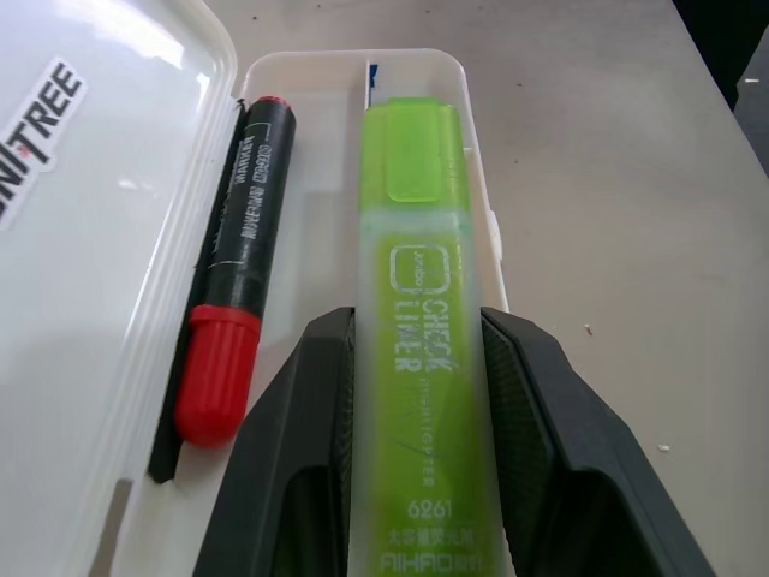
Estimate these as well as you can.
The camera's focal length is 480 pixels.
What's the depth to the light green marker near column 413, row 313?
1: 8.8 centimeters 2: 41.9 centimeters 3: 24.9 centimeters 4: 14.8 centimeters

1

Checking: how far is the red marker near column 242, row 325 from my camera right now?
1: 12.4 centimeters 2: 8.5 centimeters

1

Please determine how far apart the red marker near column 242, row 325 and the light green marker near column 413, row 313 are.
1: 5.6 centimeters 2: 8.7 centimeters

1

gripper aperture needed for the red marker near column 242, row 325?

1.6 centimeters

